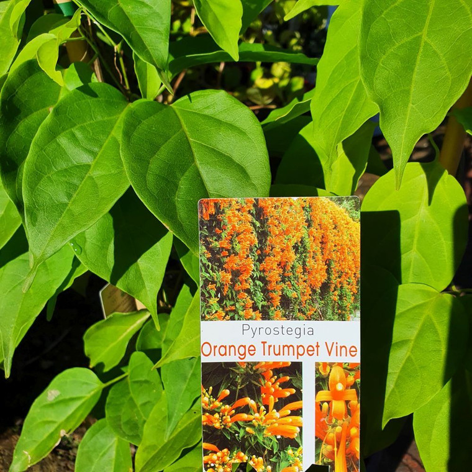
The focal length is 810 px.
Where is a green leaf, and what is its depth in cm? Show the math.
Location: (73, 169)
Edges: (32, 275), (103, 85)
Span in the image = sqrt((103 - 32)^2 + (275 - 85)^2) = 203 px
Real span ≈ 8.2 cm
Distance from the camera = focal length * real span / span in the image = 810 * 8.2 / 203 = 32.7 cm
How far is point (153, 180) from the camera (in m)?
0.32
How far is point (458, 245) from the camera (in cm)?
36.5
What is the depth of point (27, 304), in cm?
38.6
